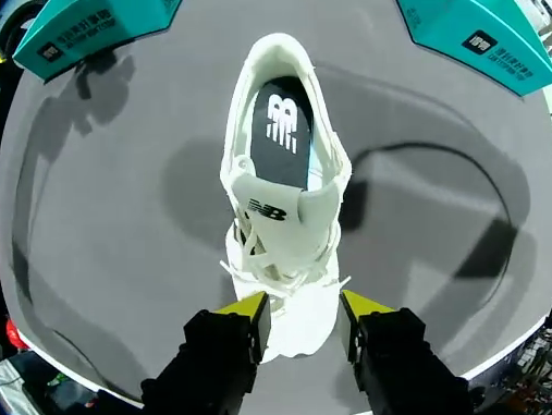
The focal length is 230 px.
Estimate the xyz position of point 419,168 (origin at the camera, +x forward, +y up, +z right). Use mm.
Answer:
(253, 52, 184)

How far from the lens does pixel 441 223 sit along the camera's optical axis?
25.2cm

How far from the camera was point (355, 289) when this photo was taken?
0.250 m

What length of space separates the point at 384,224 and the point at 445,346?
0.829 feet

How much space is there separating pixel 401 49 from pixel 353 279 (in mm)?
348

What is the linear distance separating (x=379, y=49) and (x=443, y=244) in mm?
299

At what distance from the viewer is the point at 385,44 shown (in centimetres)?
25.7

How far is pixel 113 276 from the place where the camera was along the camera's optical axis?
249 millimetres

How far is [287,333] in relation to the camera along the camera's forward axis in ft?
0.615

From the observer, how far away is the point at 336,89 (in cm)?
25.5

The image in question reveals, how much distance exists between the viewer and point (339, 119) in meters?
0.255

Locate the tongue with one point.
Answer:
(279, 212)

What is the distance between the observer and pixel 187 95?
0.255 meters

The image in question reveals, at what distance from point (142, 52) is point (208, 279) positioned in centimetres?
35.1

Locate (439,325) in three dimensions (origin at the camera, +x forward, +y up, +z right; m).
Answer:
(0.248, -0.179, 0.239)
